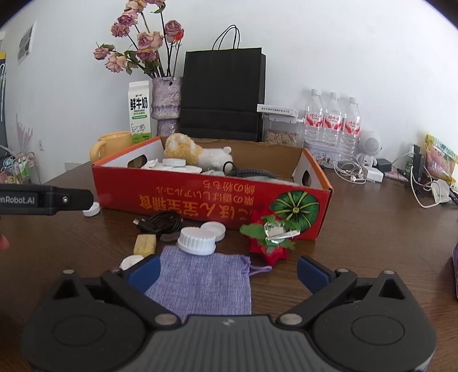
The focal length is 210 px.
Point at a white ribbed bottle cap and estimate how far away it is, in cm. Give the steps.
Position in the image: (194, 240)
Edges: (179, 238), (215, 244)
Span in the image = sqrt((215 - 179)**2 + (244 - 238)**2) = 36 px
Actual span ~ 3.7 cm
Distance = focal length * actual span / span in the image = 210 * 3.7 / 36 = 21.6 cm
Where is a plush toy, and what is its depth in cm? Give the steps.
Position in the image: (180, 146)
Edges: (165, 144), (226, 161)
Span in the image = sqrt((226 - 165)**2 + (161 - 144)**2) = 63 px
Actual span ~ 11.8 cm
Distance = focal length * actual span / span in the image = 210 * 11.8 / 63 = 39.3 cm
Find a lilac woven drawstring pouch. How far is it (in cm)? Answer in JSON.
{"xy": [212, 284], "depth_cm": 18.0}
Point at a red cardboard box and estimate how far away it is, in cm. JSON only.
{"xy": [126, 187], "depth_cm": 26.4}
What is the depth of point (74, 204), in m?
0.143
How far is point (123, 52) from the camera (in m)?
0.659
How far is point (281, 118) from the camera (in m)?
0.526
